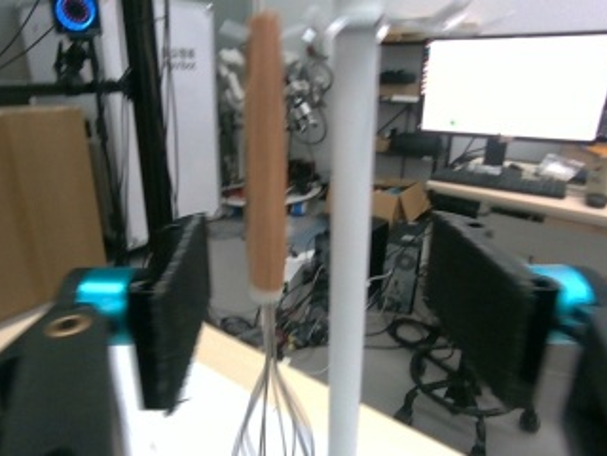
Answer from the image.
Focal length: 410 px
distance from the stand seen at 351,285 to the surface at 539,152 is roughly 1.9 m
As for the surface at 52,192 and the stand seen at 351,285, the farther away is the surface at 52,192.
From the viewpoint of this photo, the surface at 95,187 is 2.0 m away.
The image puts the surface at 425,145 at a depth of 2.9 m.
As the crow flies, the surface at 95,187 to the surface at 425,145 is 2.1 m.
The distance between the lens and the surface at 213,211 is 2.7 m.
